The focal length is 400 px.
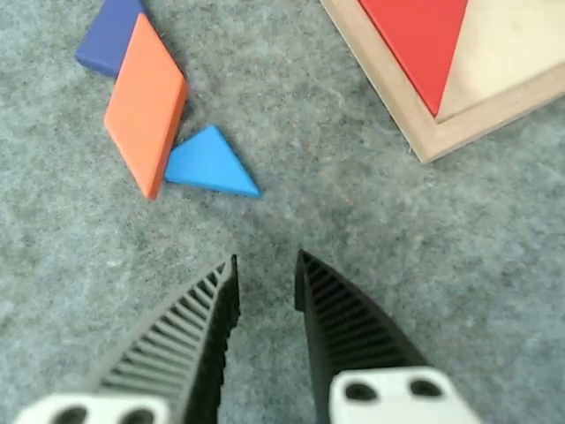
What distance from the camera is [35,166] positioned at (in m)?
0.162

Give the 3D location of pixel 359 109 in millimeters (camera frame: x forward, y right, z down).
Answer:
(163, 32, -43)

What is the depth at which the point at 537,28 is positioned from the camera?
16.6 centimetres

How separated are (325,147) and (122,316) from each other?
100 millimetres

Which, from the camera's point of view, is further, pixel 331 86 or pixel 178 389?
pixel 331 86

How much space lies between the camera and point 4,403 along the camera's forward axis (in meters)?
0.142

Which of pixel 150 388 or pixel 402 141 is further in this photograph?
pixel 402 141

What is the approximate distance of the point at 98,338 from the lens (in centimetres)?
14.5

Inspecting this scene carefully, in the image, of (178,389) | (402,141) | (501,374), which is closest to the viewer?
(178,389)

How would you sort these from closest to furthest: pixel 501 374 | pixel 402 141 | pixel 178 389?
pixel 178 389 < pixel 501 374 < pixel 402 141

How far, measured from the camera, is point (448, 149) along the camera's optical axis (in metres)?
0.152

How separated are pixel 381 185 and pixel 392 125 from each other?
26 mm

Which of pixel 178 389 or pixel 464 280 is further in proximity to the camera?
pixel 464 280

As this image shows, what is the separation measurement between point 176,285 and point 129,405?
0.080 meters

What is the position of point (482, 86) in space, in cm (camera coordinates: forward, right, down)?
(16.0, 8.0, -5.1)

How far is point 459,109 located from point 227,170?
9.4 cm

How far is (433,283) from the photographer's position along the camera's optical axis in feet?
0.477

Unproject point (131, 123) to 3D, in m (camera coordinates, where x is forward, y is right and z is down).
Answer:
(0.146, -0.055, -0.033)

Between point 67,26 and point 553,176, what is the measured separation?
0.214m

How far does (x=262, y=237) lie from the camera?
15.2 cm

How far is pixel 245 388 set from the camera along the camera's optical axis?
0.459 ft

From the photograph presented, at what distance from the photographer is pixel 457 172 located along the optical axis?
0.155 m

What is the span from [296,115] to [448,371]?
0.363ft
